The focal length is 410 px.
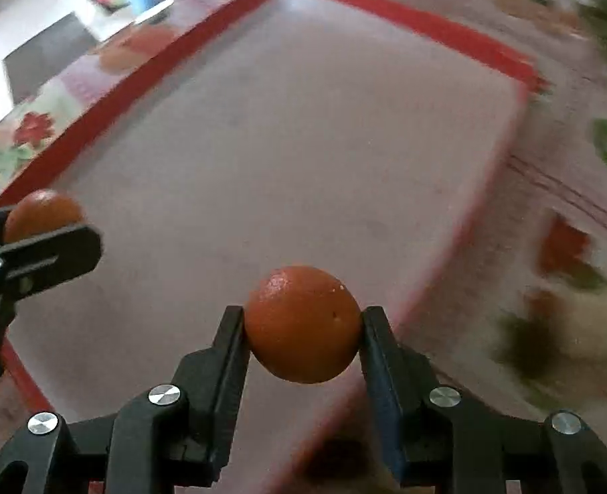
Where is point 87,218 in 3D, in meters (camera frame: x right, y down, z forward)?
(-0.118, -0.014, 0.203)

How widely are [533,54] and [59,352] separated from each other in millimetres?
342

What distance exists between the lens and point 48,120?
9.52 inches

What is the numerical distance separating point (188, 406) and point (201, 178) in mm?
150

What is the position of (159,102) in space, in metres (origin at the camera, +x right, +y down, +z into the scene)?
(-0.091, -0.090, 0.237)

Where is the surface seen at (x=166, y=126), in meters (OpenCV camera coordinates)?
(-0.081, -0.070, 0.227)

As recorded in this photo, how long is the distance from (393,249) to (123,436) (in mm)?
140

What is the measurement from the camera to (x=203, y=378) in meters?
0.085

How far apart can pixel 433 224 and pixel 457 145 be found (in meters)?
0.051

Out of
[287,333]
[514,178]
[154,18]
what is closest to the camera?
[287,333]

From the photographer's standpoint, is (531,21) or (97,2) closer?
(531,21)

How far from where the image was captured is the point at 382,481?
138mm

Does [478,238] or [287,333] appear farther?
[478,238]

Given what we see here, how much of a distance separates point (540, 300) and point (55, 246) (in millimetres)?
196

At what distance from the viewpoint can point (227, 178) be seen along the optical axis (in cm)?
20.5

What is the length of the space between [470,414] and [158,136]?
0.216 m

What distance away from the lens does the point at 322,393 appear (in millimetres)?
155

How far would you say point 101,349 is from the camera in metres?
0.169

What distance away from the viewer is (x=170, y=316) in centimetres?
17.4

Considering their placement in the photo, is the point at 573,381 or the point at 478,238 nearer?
the point at 573,381

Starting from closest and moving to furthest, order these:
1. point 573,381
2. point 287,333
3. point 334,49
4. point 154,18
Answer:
1. point 287,333
2. point 573,381
3. point 334,49
4. point 154,18

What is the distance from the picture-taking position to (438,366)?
0.157 meters

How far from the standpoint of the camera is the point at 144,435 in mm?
66
